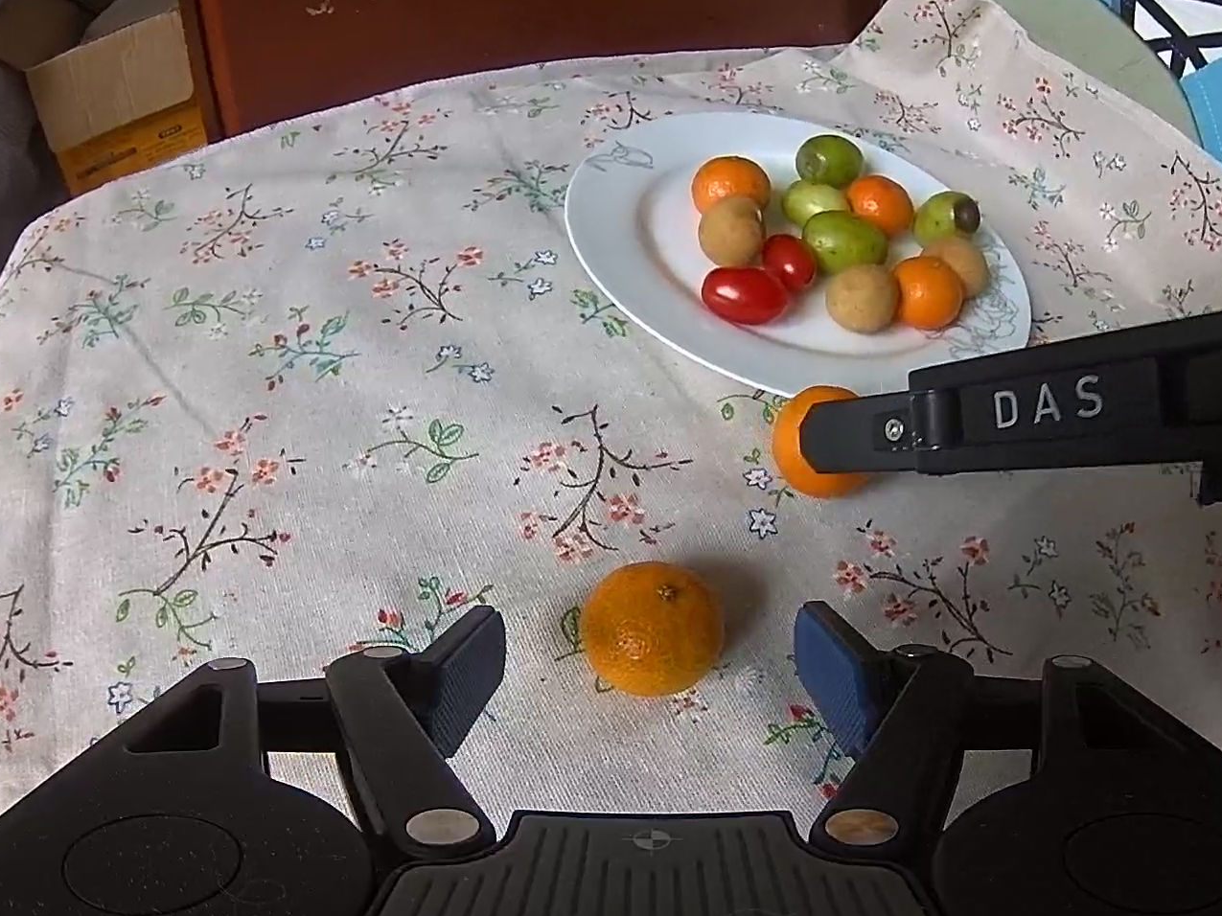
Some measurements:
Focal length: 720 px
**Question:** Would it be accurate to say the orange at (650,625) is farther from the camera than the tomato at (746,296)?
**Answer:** no

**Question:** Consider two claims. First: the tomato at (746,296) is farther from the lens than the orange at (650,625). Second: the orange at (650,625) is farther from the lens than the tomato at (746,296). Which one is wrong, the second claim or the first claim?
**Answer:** the second claim

